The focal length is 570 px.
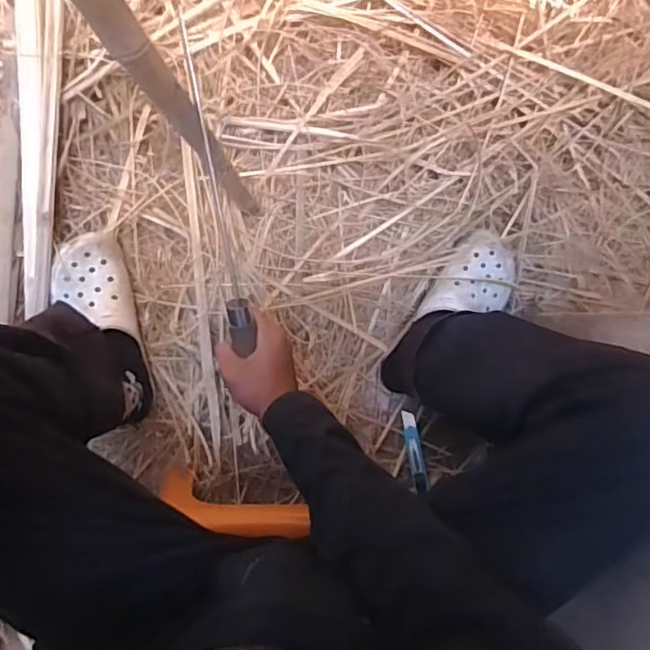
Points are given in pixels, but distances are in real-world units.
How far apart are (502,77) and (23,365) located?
71.5cm

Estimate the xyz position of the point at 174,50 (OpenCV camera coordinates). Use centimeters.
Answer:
(-19.9, -36.4, 75.2)

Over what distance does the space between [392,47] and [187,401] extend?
57.8 cm

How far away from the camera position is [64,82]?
2.394 feet

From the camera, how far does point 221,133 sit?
0.79m

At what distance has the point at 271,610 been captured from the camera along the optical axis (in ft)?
1.54

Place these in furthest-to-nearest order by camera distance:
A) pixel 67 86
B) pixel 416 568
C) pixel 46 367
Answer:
1. pixel 67 86
2. pixel 46 367
3. pixel 416 568

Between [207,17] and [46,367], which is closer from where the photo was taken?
[46,367]

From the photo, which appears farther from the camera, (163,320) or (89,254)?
(163,320)

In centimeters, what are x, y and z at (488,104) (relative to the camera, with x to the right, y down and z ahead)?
(23.7, -32.0, 82.3)

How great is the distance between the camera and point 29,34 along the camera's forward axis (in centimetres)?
70.3

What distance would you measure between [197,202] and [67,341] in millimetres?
293

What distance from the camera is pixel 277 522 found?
0.65 metres

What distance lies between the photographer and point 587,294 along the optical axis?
852 millimetres

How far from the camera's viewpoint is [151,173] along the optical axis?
791 millimetres

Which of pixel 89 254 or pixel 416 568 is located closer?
pixel 416 568

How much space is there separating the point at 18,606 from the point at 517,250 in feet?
2.38

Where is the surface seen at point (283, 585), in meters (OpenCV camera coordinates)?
(-0.035, 0.219, 0.477)

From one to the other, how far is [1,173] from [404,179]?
533 millimetres

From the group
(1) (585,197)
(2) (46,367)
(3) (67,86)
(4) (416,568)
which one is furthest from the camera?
(1) (585,197)

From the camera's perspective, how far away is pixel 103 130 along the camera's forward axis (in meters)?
0.79

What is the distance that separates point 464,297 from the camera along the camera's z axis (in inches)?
31.45
